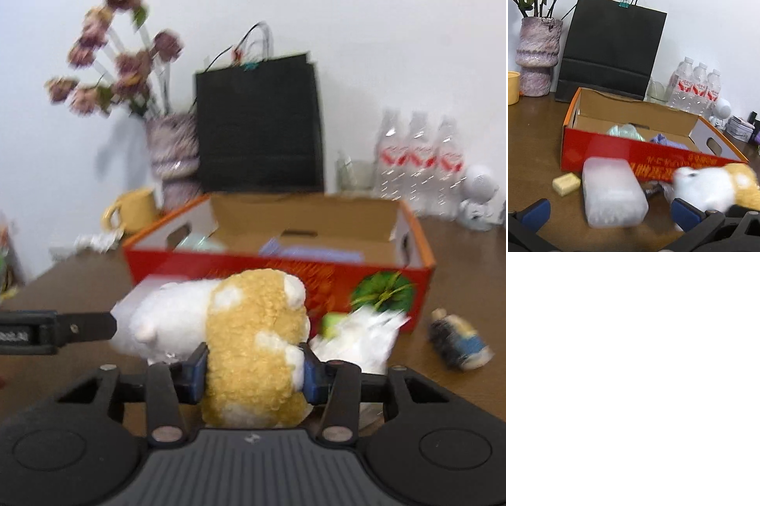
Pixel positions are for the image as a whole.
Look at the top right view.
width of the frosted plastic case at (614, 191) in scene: 67 mm
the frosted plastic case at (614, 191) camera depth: 200 mm
